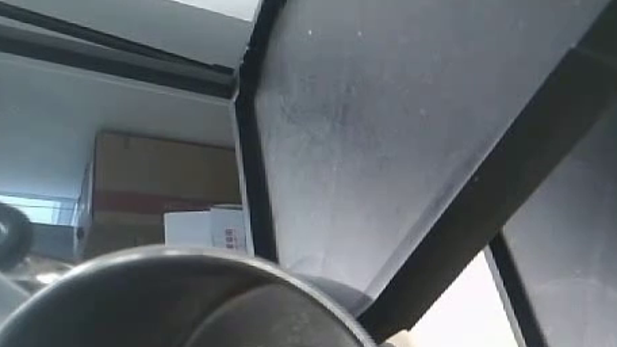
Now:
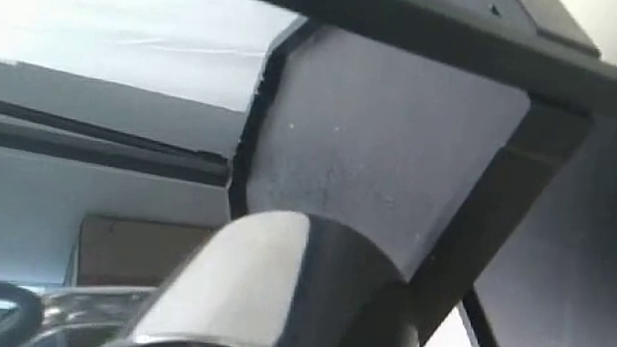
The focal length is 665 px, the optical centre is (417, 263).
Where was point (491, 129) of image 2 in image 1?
[552, 29]
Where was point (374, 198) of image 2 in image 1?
[404, 112]
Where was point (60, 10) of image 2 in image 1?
out of view
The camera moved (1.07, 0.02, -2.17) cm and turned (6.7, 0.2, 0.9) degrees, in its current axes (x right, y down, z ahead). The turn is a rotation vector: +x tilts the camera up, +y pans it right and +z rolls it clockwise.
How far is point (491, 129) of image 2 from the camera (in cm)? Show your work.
In image 1: (552, 29)
Lens distortion: small
With the camera's turn undone = (552, 29) rotated by (-6.7, -0.2, -0.9) degrees = (542, 111)
Parallax in x = 542 - 491 = 51 px
Pixels from centre = 542 - 417 = 125 px
Depth = (focal length * move right - pixels from centre * move ahead) / parallax = (665 * 1.07 - 125 * (-2.17)) / 51 = (711.55 - (-271.25)) / 51 = 982.8 / 51 = 19.3 cm
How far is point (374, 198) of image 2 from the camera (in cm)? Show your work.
In image 1: (404, 112)
Lens distortion: small
With the camera's turn undone = (404, 112) rotated by (-6.7, -0.2, -0.9) degrees = (400, 192)
Parallax in x = 400 - 374 = 26 px
Pixels from centre = 400 - 417 = -17 px
Depth = (focal length * move right - pixels from centre * move ahead) / parallax = (665 * 1.07 - (-17) * (-2.17)) / 26 = (711.55 - 36.89) / 26 = 674.66 / 26 = 25.9 cm
